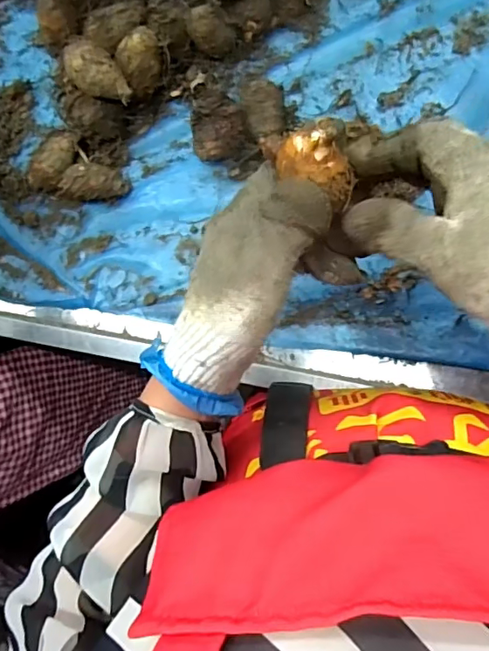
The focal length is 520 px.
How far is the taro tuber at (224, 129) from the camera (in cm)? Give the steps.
Edges: (217, 88), (217, 161)
True size ≈ 6.7 cm
Size in the image = 161 - 88 = 73 px
Depth = focal length · true size / size in the image = 520 · 6.7 / 73 = 47.7 cm
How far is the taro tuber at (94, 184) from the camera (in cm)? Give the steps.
Edges: (57, 184), (131, 187)
True size ≈ 7.2 cm
Size in the image = √((131 - 57)² + (187 - 184)²) = 74 px
Depth = focal length · true size / size in the image = 520 · 7.2 / 74 = 50.6 cm
